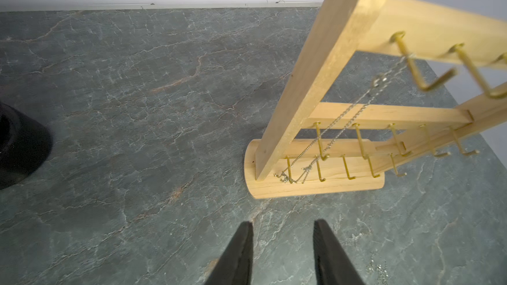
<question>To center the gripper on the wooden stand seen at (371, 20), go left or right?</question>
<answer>Right.</answer>
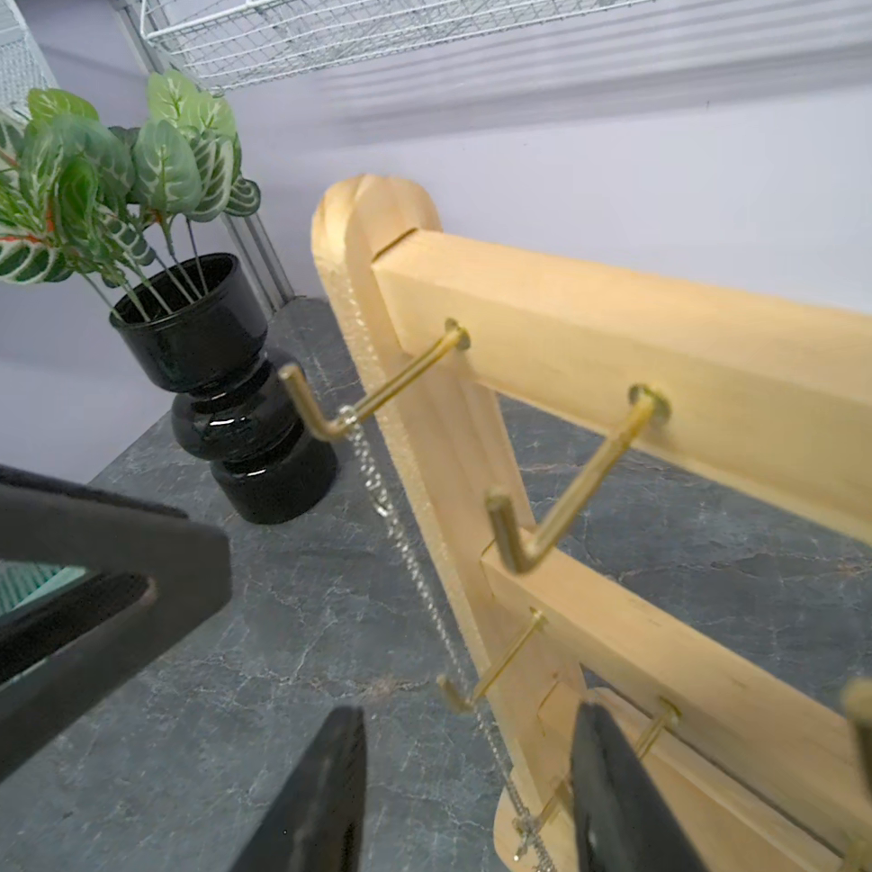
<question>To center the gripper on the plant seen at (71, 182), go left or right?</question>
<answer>Left.</answer>
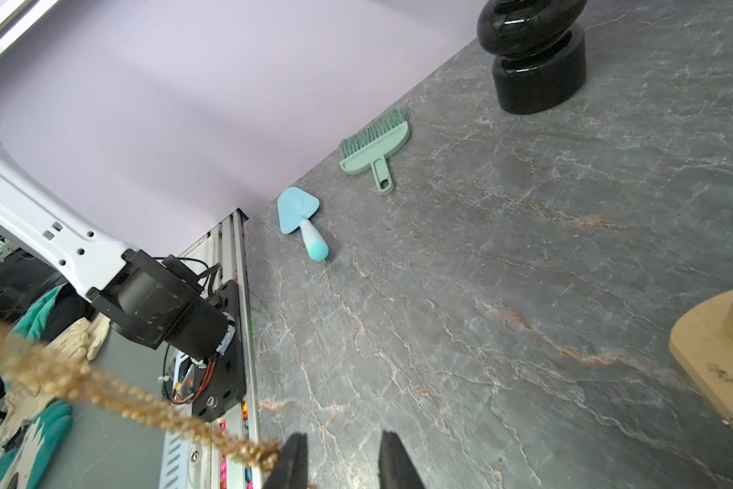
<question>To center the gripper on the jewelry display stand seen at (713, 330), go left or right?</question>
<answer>Right.</answer>
